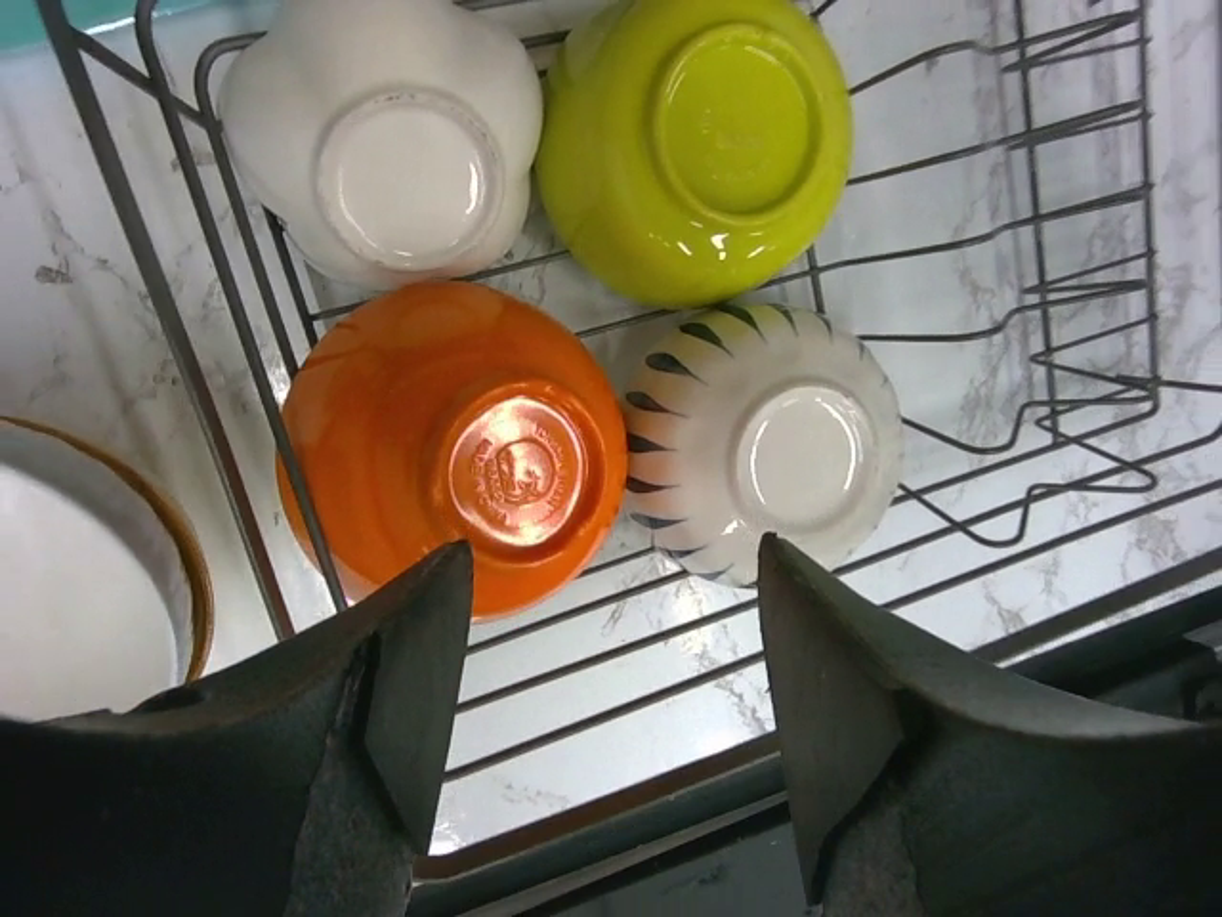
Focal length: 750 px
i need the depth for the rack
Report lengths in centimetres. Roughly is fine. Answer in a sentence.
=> The camera sees the rack at a depth of 36cm.
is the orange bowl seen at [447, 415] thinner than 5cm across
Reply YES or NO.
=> NO
